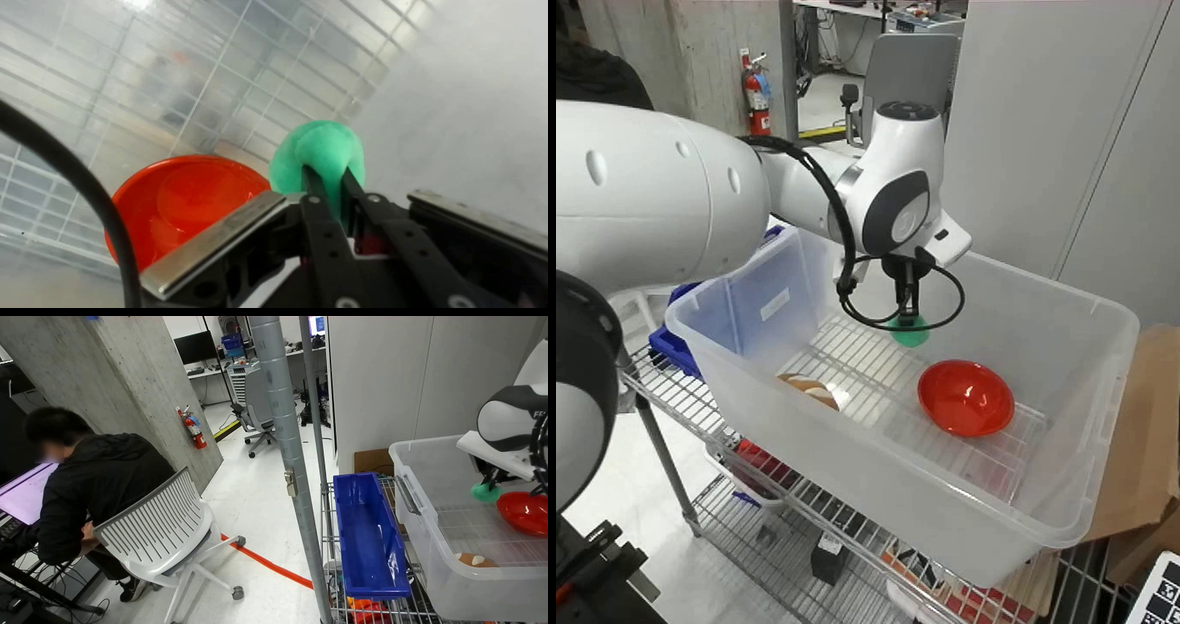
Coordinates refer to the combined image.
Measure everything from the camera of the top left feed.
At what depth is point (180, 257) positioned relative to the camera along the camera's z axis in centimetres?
9.6

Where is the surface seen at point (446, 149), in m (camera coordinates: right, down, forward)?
(0.186, -0.007, 0.341)

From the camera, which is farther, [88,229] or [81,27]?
[88,229]

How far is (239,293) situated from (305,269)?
0.023 meters

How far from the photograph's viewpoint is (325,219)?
11.2 cm

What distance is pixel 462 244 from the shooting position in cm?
10.8

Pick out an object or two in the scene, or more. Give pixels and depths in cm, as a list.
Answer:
- bowl [184,205]: 32.1 cm

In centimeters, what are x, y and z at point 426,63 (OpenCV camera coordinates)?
(14.2, -8.6, 29.7)

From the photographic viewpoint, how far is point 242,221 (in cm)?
11.3

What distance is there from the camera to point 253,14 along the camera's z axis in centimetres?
25.9

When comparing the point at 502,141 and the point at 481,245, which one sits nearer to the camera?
the point at 481,245

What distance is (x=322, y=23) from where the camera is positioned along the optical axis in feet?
0.883

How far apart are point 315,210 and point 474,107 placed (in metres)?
0.285

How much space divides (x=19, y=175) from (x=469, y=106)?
17.49 inches

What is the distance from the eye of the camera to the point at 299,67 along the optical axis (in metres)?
0.283

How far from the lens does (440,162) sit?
0.348 meters

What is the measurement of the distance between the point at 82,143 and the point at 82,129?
0.045ft

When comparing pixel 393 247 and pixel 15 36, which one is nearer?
pixel 393 247
